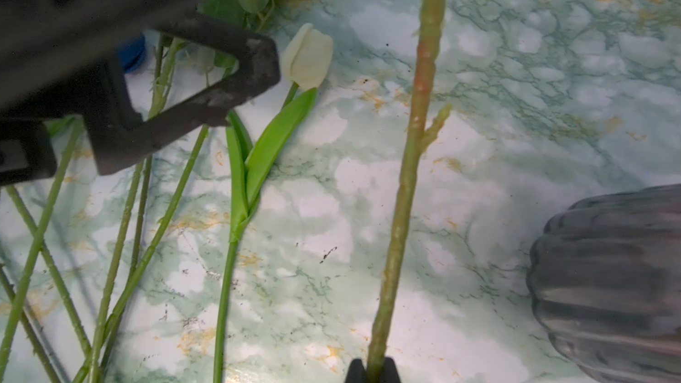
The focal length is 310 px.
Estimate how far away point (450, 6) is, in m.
0.26
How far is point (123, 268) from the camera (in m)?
0.23
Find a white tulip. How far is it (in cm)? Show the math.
Location: (306, 58)
Opposite edges: (289, 43), (327, 70)
Span in pixels = √((327 - 289)² + (70 - 43)²) = 47 px
Physical span ≈ 3.4 cm
Distance = focal length · physical span / span in pixels = 310 · 3.4 / 47 = 22.4 cm
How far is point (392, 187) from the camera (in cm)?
22.9
